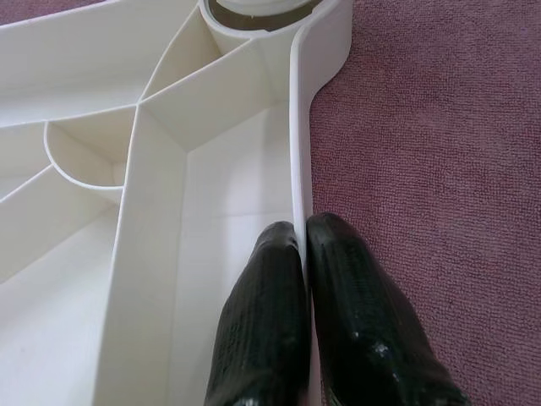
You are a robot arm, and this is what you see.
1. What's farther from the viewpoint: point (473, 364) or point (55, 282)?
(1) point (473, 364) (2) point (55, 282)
2
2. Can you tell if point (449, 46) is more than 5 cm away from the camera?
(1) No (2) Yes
2
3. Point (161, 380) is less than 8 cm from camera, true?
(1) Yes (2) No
2
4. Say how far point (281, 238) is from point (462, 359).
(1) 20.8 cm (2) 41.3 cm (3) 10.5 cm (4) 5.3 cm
4
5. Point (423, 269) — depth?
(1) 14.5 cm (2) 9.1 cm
2
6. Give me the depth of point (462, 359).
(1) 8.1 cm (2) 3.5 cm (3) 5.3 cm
1
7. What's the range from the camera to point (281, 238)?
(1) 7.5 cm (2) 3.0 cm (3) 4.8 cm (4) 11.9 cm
1
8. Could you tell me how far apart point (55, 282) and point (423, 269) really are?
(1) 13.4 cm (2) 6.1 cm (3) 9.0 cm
1
